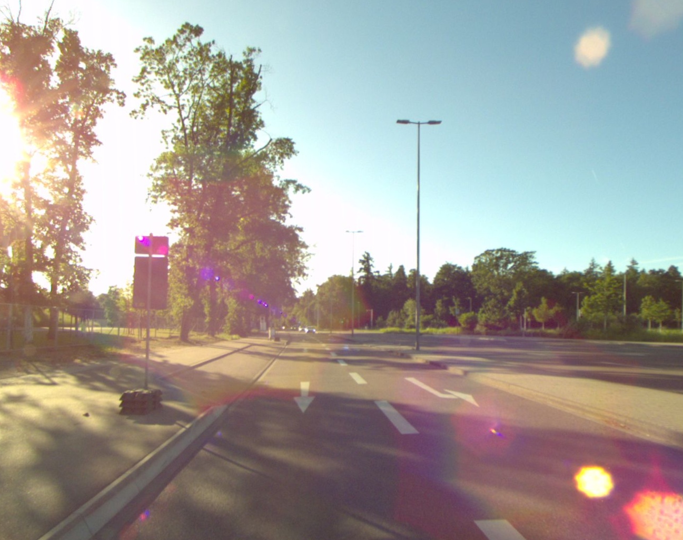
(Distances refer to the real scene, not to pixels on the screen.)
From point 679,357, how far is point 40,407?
75.5 feet

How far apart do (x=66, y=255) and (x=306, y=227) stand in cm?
2320

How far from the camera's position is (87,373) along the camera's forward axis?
1359 centimetres

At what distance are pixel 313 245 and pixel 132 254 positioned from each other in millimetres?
52246

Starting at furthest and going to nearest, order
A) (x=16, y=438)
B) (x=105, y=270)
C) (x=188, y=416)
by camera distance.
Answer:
(x=105, y=270)
(x=188, y=416)
(x=16, y=438)

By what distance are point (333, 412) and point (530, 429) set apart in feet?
11.7

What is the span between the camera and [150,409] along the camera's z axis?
7.36m

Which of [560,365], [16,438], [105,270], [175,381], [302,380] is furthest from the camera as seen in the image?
[105,270]

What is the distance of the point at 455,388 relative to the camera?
463 inches

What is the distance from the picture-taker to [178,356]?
69.5 feet

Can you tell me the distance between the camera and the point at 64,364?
15351 millimetres

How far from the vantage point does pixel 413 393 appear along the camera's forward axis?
11.0 m

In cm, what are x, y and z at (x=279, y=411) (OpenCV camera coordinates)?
(-126, 282, 920)

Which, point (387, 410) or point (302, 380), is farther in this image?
point (302, 380)

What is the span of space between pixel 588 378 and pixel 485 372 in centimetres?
270

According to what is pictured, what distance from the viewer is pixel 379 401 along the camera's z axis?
1005cm

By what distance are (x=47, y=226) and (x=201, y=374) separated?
17.1m

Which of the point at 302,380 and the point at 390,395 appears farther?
the point at 302,380

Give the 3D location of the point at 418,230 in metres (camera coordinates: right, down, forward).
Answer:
(4.00, -1.97, 26.07)

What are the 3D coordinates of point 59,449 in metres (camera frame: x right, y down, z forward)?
(-3.53, 2.23, 5.56)

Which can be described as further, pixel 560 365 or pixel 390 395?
pixel 560 365

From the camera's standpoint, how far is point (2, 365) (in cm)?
1421

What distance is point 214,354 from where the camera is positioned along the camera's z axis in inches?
900
